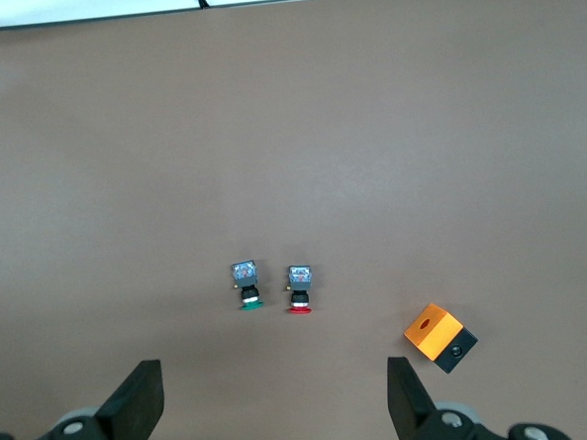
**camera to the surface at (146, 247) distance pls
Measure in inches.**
25.6 inches, roughly.

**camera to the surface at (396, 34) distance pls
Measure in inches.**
25.7 inches, roughly.

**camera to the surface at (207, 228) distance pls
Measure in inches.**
25.6 inches, roughly.

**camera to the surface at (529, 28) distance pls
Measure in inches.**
25.7 inches, roughly.

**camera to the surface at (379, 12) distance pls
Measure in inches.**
25.8 inches, roughly.

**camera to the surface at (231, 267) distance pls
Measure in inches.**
25.6 inches, roughly.

